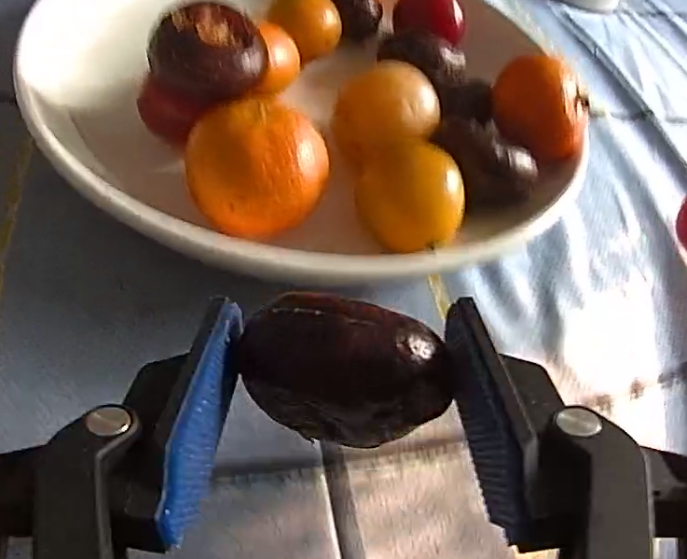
Depth to point x=665, y=485, please. Use cm. 7 cm
What depth does the camera see point x=349, y=468 at (cm)? 17 cm
Point x=83, y=156 to point x=417, y=489, how far (cm)? 15 cm
20 cm — is point x=417, y=489 closer than that to the camera? Return a boolean. true
Which one's further back, point x=625, y=435 or point x=83, y=156? point x=83, y=156
Which has the lower depth value, point x=173, y=114 or point x=498, y=42? point x=173, y=114
Let me check the distance from point x=625, y=435 to point x=173, y=114. Use cm. 17 cm
How far is it from point x=349, y=468 over to point x=498, y=42 (cm)? 24 cm
